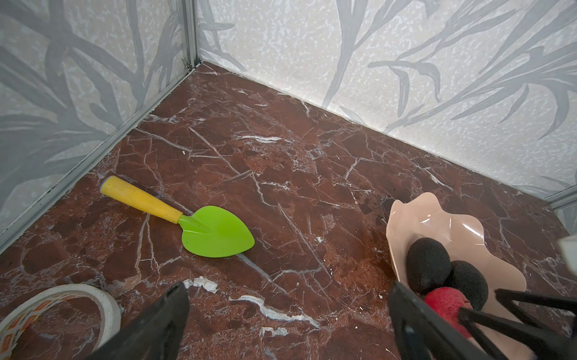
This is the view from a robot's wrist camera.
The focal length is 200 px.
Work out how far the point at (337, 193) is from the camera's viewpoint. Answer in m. 0.413 m
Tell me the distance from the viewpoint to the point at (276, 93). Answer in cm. 54.5 cm
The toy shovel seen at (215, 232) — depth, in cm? 29.9 cm
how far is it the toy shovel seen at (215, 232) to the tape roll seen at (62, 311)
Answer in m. 0.168 m
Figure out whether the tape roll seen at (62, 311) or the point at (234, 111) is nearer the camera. The tape roll seen at (62, 311)
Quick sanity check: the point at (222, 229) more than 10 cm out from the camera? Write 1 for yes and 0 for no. 1
